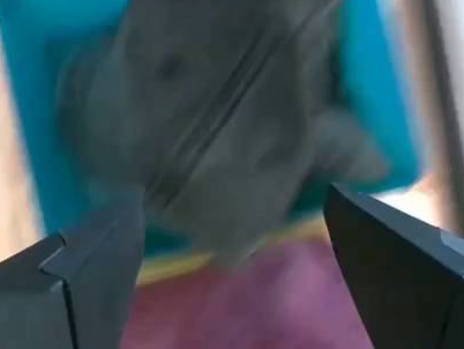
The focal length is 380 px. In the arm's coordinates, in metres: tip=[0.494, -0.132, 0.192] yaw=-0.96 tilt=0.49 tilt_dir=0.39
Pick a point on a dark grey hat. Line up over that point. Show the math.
Dark grey hat: at (222, 71)
Where the gripper would land: (207, 196)
Gap right in the image ≈ 0.004 m
Gap up in the image ≈ 0.061 m
Image right, in the arm's axes = (cos(yaw), sin(yaw)) = (cos(-0.96), sin(-0.96)) = (0.574, -0.819)
Image up, in the arm's axes = (-sin(yaw), cos(yaw)) = (0.819, 0.574)
Move = gap right * image right + gap up * image up = 0.004 * (0.574, -0.819) + 0.061 * (0.819, 0.574) = (0.052, 0.032) m
Goal = tip + move = (0.494, -0.132) + (0.052, 0.032) = (0.546, -0.100) m
Length of the move = sqrt(0.052^2 + 0.032^2) = 0.061 m
Already lined up (within 0.02 m)? 0.061 >= 0.02, so no
